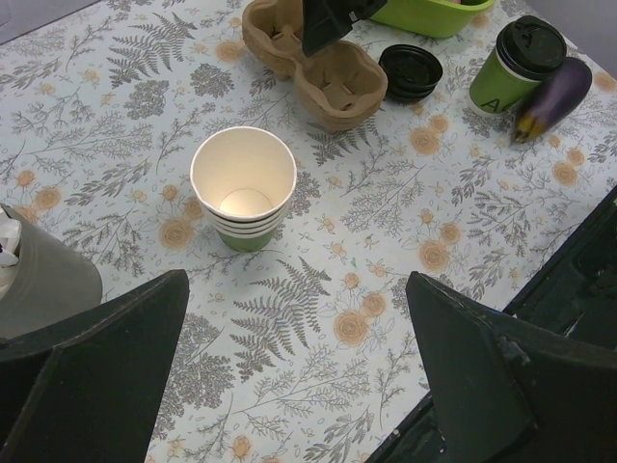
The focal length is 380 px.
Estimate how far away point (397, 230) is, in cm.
49.6
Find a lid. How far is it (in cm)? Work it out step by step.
Position in the image: (532, 47)
Edges: (509, 24), (556, 71)
Apparent size = √((556 − 509)² + (71 − 24)²) = 66 px
Actual size ≈ 8.4 cm
Distance from the camera = focal length × actual size ÷ apparent size = 380 × 8.4 ÷ 66 = 48.4 cm
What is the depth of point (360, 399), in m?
0.42
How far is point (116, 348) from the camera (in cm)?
9.2
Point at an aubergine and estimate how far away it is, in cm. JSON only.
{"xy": [560, 94], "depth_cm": 52.5}
